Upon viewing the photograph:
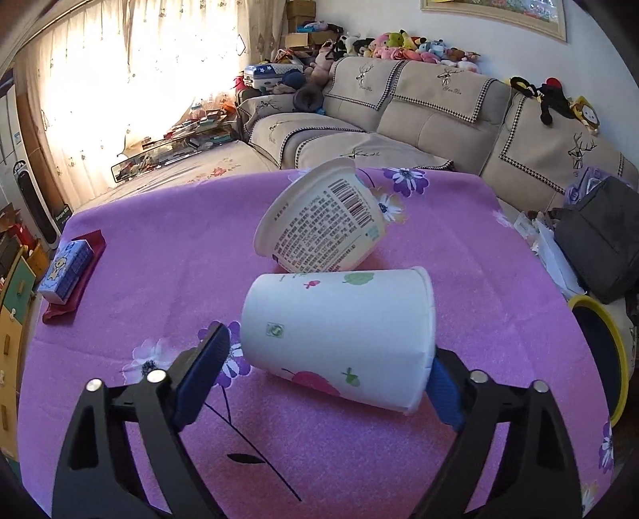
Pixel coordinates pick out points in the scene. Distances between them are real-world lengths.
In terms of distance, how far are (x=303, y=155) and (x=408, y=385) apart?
1224mm

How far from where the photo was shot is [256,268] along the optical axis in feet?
0.64

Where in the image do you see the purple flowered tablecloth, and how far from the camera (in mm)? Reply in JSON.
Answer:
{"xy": [359, 459], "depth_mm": 98}

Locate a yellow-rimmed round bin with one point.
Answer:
(598, 343)

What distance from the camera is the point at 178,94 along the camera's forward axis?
171.0 cm

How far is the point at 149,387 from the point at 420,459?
137mm

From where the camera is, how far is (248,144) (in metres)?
1.91

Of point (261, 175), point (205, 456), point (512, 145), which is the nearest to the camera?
point (205, 456)

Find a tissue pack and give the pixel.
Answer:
(65, 275)

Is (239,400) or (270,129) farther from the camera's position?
(270,129)

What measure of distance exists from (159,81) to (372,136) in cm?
212.4

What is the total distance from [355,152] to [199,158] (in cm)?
149.0

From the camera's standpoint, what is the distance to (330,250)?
5.24 inches

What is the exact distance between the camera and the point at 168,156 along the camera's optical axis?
5.935 feet

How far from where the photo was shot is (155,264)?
0.20 metres

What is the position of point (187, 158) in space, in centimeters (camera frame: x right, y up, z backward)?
(-115.4, 91.4, -182.2)

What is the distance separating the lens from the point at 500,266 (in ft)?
0.64

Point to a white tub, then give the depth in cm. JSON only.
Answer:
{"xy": [323, 223], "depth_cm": 12.7}

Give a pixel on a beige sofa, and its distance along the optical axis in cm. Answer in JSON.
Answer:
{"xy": [419, 128], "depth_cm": 110.9}

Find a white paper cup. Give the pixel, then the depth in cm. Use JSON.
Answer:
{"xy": [340, 331], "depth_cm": 9.4}

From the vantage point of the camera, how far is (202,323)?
0.16m

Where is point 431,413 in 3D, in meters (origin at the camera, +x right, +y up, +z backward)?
(0.068, -0.090, -0.113)
